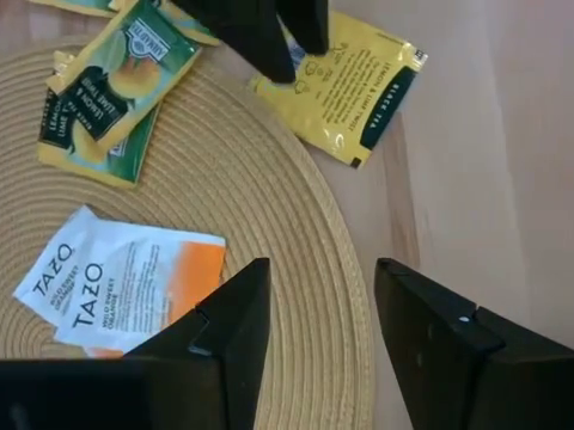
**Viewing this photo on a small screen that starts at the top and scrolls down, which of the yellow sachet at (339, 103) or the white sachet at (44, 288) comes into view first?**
The yellow sachet

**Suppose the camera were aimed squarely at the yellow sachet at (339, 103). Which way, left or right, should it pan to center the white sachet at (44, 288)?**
Left

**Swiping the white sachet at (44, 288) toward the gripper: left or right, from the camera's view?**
Right

